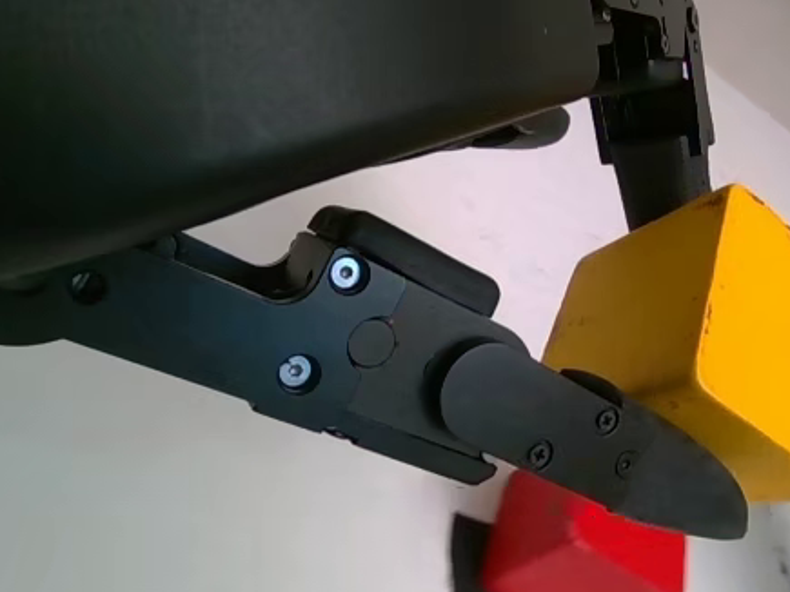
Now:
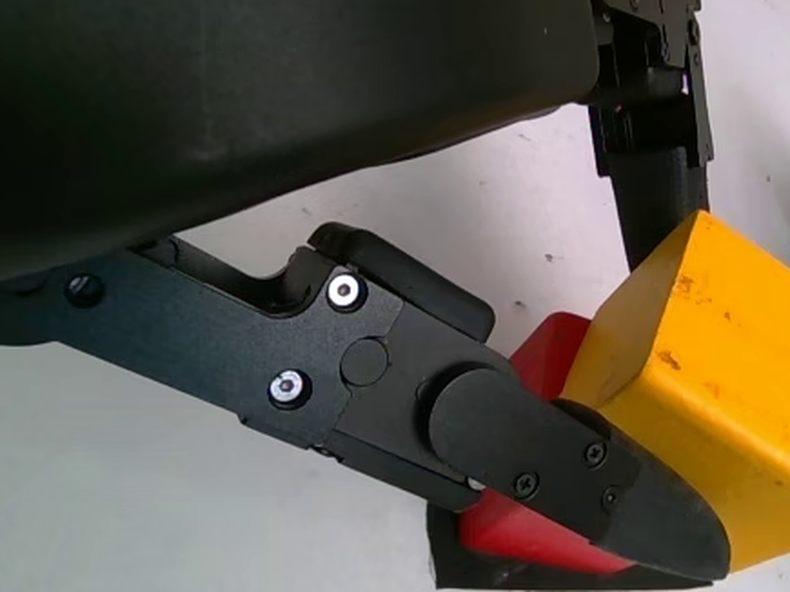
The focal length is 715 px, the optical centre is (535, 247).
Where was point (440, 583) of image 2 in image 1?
out of view
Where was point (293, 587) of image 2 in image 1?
[355, 579]
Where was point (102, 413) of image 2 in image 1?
[234, 419]
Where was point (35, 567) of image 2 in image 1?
[182, 525]
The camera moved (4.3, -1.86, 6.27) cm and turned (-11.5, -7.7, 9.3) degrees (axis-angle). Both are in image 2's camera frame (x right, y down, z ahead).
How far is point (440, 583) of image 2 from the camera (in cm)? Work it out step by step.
Same point in image 1: out of view, so can't triangulate
Estimated depth ≈ 16.8 cm
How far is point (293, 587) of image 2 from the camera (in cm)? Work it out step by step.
Same point in image 1: (355, 579)
Lens distortion: small
Without the rotation = (355, 579) rotated by (11.5, 7.7, -9.3) degrees = (503, 428)
Disparity in x = 503 − 293 = 210 px
Pixels from centre = 503 − 535 = -32 px
Depth = (focal length × move right − pixels from centre × move ahead) / disparity = (715 × 4.3 − (-32) × 6.27) / 210 = (3074.5 − (-200.64)) / 210 = 3275.14 / 210 = 15.6 cm
